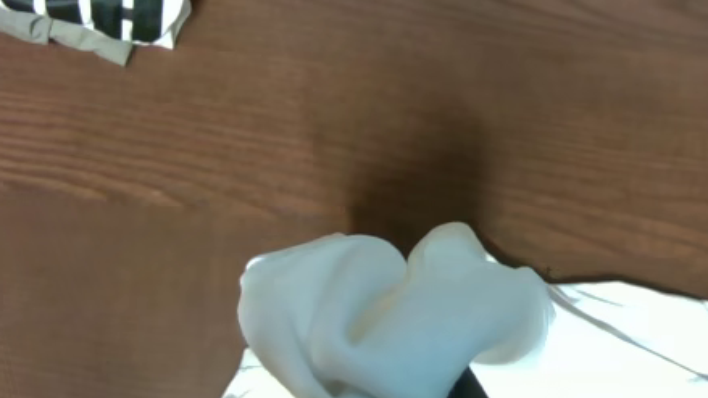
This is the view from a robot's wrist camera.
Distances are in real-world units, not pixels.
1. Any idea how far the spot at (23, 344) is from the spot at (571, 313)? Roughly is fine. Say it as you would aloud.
sixteen inches
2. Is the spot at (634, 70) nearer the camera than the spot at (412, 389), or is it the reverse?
the spot at (412, 389)
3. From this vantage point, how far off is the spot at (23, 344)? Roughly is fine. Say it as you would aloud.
sixteen inches
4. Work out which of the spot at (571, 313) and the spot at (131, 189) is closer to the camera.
the spot at (571, 313)
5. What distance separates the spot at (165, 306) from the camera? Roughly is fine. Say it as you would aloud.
sixteen inches
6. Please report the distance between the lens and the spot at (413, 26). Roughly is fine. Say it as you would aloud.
eighteen inches
